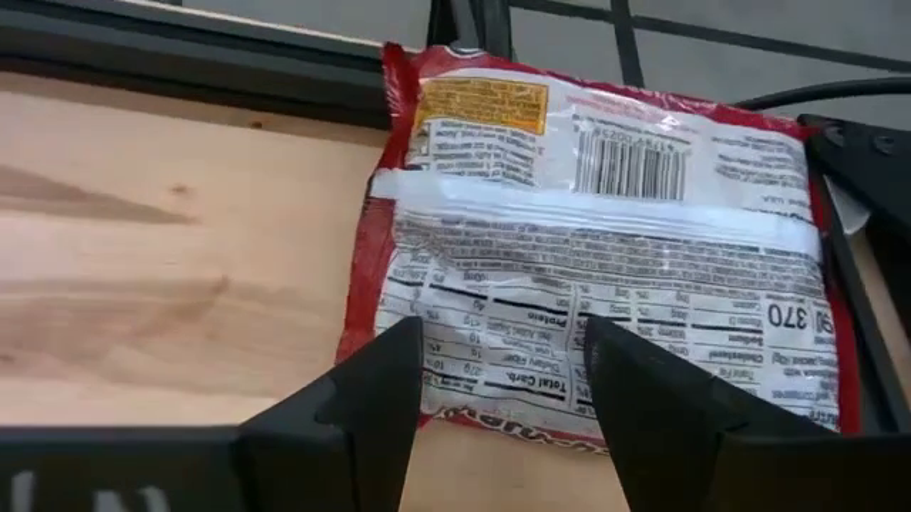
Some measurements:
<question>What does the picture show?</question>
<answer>A red and white food packet lies upside down on a light wooden surface, in front of two black gripper fingers.</answer>
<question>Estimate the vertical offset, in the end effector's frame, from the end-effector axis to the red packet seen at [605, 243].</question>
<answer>Shift 2.0 cm up to line up.</answer>
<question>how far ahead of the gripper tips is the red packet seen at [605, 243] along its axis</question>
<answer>Roughly 0.8 cm ahead of the tips.</answer>
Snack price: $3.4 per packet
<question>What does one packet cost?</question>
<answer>$3.4 per packet</answer>
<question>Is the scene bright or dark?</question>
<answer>Bright</answer>
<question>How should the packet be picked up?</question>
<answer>Grip it gently so the wrapper doesn't tear and the food inside isn't crushed.</answer>
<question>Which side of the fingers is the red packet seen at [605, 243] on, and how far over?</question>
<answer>Just about 2.3 cm right.</answer>
